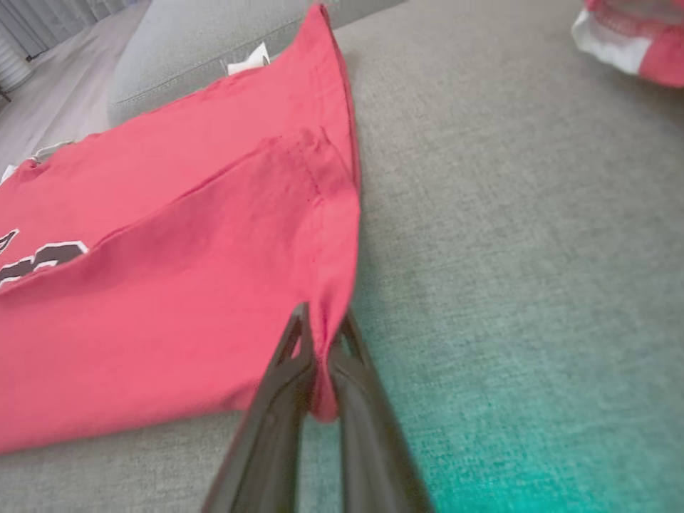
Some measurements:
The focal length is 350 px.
estimated depth of the spot at 87,373 (cm) = 11.9
the spot at 67,471 observed depth (cm) = 10.4
the spot at 67,471 / the spot at 160,161 distance (cm) = 16.3
camera depth of the spot at 150,385 (cm) = 10.9
the spot at 36,105 distance to camera (cm) = 193.3
